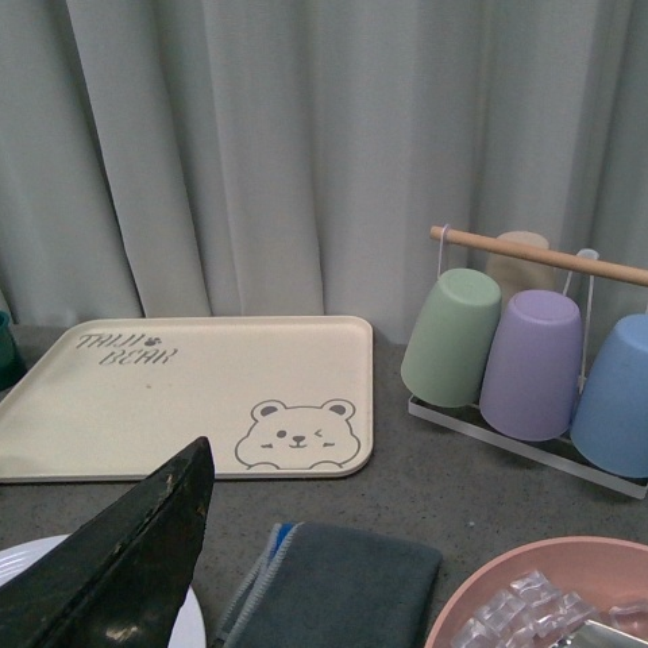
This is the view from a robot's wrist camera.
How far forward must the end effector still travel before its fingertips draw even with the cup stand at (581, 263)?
35.5 centimetres more.
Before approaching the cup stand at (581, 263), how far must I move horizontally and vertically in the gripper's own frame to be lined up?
It's 16.6 centimetres right and 11.3 centimetres down.
